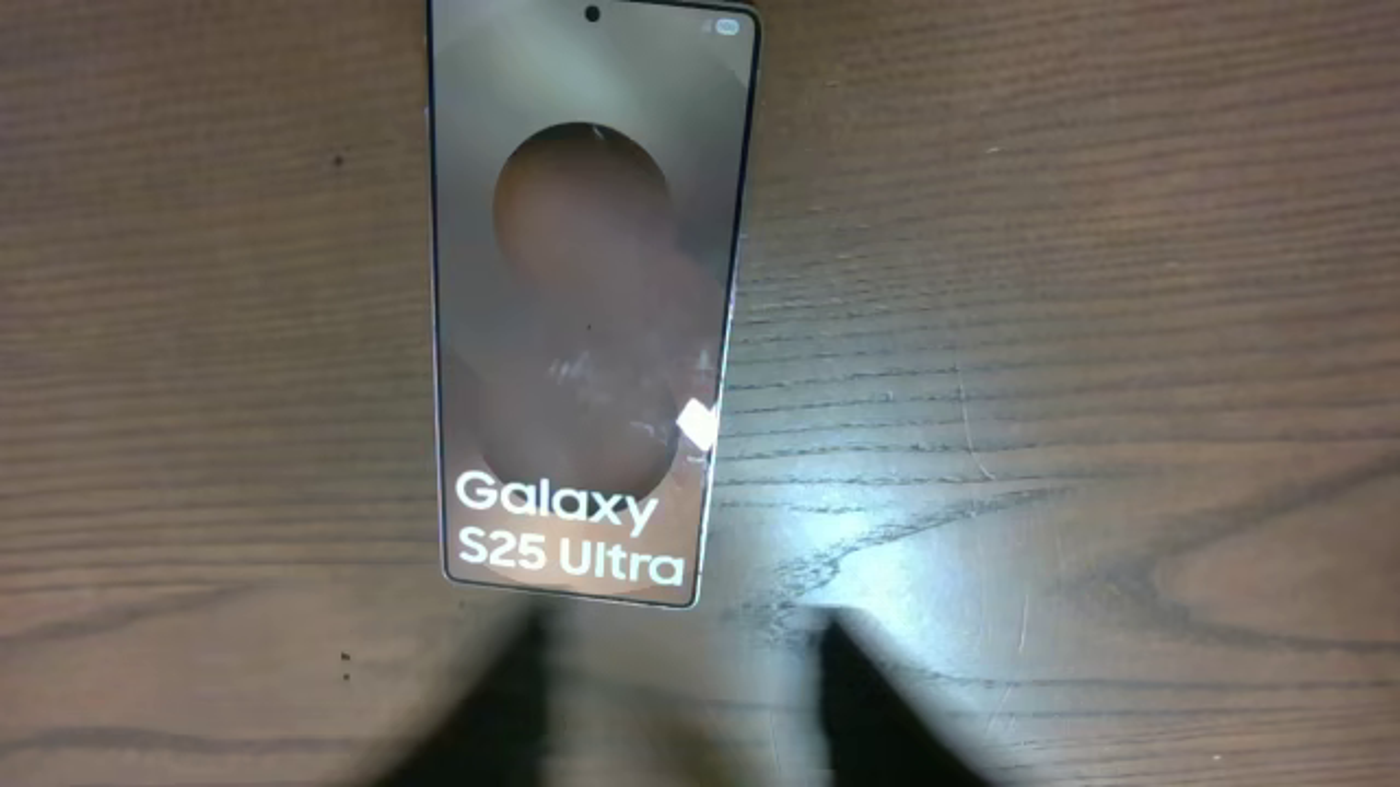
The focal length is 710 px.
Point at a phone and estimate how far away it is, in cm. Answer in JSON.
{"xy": [591, 106], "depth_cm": 16.3}
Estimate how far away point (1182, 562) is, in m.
0.215
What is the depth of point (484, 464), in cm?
19.7
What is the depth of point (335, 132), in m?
0.175
